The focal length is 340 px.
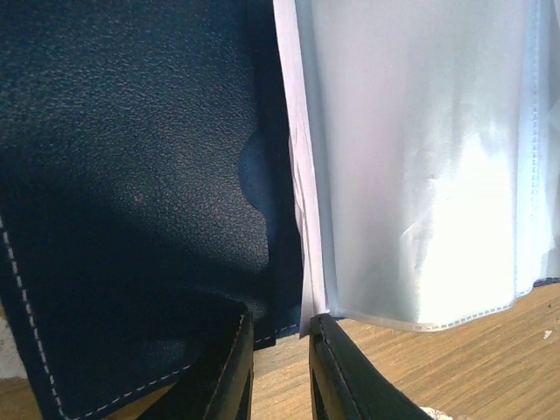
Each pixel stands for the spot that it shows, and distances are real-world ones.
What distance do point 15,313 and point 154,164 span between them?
0.045m

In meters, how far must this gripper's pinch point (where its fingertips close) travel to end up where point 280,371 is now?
0.020

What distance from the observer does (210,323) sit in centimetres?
9.3

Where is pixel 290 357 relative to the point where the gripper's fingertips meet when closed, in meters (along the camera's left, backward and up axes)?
(-0.003, -0.013, -0.011)

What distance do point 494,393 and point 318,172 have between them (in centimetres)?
13.6

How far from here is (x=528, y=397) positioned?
16.0 cm

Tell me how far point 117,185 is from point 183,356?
48mm

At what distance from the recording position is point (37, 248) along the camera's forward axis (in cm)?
7.4

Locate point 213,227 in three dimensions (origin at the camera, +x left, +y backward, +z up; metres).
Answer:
(0.017, -0.090, -0.003)

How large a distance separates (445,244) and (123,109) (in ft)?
0.278

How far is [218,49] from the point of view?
8.3 centimetres

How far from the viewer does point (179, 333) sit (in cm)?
9.0

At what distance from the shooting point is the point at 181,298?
3.51 inches

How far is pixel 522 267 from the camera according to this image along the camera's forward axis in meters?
0.101

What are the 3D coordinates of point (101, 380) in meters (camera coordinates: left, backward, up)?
(0.043, -0.084, -0.041)

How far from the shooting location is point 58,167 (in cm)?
7.4

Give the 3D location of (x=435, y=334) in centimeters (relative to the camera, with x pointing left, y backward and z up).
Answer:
(-6.1, -13.2, -4.7)

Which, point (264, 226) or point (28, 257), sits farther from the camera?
point (264, 226)

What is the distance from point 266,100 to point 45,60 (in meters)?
0.050

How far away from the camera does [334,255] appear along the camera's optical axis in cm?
9.7

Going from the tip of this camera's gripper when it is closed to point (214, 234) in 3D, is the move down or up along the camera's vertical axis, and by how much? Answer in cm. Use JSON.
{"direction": "up", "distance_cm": 2.9}

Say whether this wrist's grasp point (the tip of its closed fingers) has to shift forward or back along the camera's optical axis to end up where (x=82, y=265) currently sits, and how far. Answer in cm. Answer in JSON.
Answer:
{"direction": "back", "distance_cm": 1.7}

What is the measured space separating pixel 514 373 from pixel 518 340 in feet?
0.051
